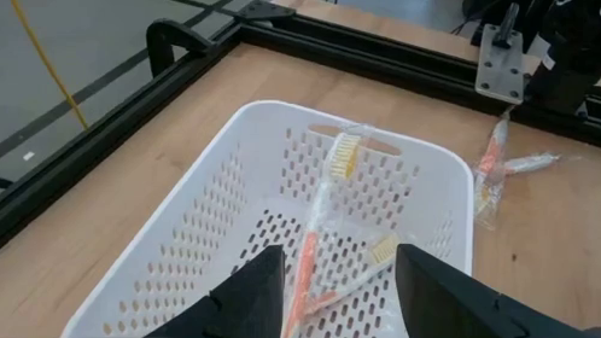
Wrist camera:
Which object, the surface at (211,121) or the surface at (64,191), has more distance to the camera? -> surface at (211,121)
Which object, the surface at (251,34) or the surface at (476,275), has more distance to the camera? -> surface at (251,34)
Which object, the surface at (216,122) or the surface at (91,95), has more distance to the camera? -> surface at (91,95)
